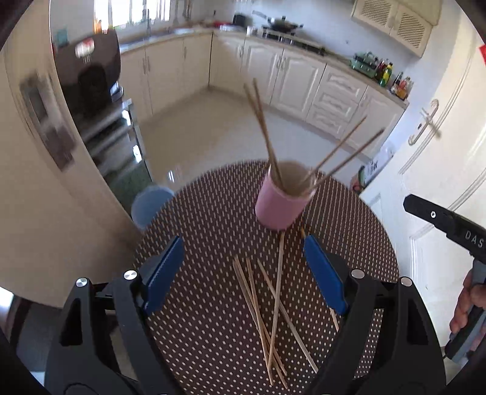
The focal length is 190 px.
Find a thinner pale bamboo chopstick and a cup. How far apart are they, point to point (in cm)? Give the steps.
Thinner pale bamboo chopstick: pixel (265, 276), depth ≈ 28.2 cm
Cup: pixel (277, 209), depth ≈ 29.0 cm
Difference in the image plane ≈ 11.4 cm
Depth difference = 29.0 - 28.2 = 0.8 cm
Total distance = √(difference in the image plane² + depth difference²) = √(11.4² + 0.8²) = 11.4 cm
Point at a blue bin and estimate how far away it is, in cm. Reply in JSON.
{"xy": [149, 202], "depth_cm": 87.7}
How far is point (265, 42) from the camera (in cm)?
135.8
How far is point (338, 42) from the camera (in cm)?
136.1
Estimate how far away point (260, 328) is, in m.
0.225
